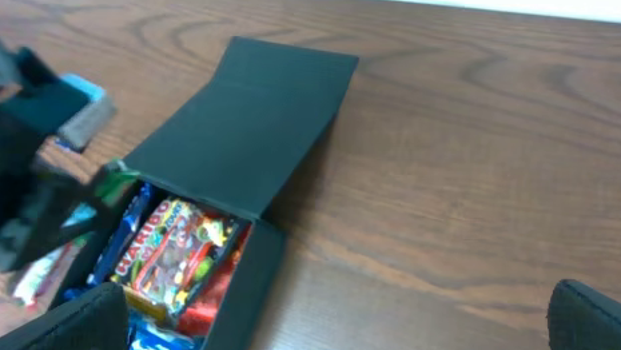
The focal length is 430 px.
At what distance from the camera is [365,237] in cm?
47.4

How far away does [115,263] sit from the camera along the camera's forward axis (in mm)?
504

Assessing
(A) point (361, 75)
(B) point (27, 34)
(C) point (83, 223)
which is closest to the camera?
(C) point (83, 223)

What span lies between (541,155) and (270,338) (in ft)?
1.134

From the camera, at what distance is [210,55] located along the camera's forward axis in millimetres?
635

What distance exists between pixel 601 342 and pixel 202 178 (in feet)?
1.448

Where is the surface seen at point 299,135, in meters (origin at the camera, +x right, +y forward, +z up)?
(-0.012, 0.507, 0.046)

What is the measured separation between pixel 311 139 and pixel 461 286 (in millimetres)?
224

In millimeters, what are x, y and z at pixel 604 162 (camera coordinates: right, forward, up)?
(295, 417, 12)

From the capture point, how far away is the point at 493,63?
49.0 cm

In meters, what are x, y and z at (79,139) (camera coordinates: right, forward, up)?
(-0.164, 0.316, 0.025)

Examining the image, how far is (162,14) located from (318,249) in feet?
1.554

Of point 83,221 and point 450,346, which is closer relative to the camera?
point 83,221

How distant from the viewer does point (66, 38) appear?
2.487ft

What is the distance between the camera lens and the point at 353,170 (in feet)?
1.654

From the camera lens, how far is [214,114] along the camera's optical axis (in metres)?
0.557

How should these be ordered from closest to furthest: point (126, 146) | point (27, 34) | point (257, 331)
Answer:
point (257, 331) → point (126, 146) → point (27, 34)

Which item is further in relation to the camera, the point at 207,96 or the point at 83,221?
the point at 207,96

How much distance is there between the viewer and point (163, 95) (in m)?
0.639

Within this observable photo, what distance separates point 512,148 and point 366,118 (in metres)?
0.168

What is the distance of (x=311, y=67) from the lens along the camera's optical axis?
568mm

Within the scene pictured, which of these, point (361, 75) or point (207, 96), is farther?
point (207, 96)

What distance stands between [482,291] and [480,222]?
6.9cm
